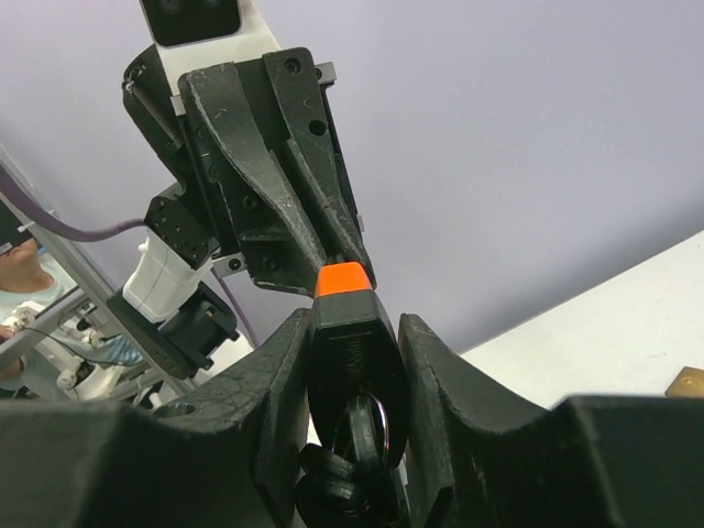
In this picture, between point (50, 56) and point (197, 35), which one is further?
point (50, 56)

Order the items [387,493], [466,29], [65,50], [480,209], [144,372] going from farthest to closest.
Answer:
[144,372], [480,209], [466,29], [65,50], [387,493]

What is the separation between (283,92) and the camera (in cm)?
21.2

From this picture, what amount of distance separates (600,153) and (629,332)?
0.29 m

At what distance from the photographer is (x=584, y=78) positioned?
27.91 inches

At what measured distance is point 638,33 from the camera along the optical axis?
27.21 inches

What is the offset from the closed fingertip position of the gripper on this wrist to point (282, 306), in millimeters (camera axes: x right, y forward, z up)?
(-117, 656, -53)

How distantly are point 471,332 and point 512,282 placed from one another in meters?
0.12

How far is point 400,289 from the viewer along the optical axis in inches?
32.21

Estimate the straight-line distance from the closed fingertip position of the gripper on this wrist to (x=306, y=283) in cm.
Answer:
4.8

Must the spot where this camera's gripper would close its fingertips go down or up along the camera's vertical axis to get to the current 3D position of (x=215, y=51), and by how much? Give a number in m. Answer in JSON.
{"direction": "up", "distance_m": 0.119}

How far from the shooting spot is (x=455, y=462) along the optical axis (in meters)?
0.07

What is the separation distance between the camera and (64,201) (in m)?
0.69

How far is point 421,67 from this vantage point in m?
0.68

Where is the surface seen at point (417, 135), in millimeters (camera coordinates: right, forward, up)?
(99, 717, 193)

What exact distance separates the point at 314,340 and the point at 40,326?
95.0cm

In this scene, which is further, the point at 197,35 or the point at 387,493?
the point at 197,35

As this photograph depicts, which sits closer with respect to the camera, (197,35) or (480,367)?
(197,35)

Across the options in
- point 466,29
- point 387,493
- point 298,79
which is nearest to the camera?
point 387,493

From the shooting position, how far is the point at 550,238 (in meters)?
0.81

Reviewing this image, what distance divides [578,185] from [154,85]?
0.70 meters

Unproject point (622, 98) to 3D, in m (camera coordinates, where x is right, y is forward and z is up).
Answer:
(0.423, 0.727, 0.259)

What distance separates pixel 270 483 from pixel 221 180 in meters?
0.16

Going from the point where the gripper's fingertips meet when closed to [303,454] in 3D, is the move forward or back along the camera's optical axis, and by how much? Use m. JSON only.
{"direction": "back", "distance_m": 0.042}

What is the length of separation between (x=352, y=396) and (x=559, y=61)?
29.07 inches

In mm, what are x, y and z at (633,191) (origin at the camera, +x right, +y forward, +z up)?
(478, 791, 122)

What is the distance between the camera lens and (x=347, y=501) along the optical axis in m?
0.10
